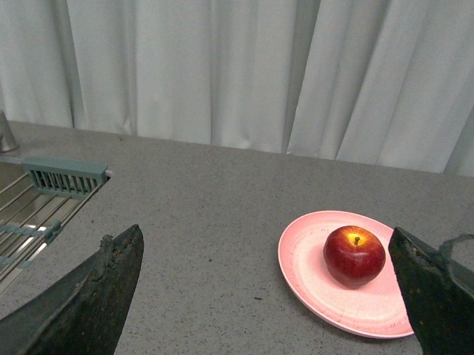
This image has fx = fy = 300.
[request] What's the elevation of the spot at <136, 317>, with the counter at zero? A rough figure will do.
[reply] 0.00m
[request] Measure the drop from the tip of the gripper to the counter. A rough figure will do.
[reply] 0.28m
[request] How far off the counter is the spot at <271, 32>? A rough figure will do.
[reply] 0.28m
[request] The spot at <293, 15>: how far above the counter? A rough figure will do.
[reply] 0.32m
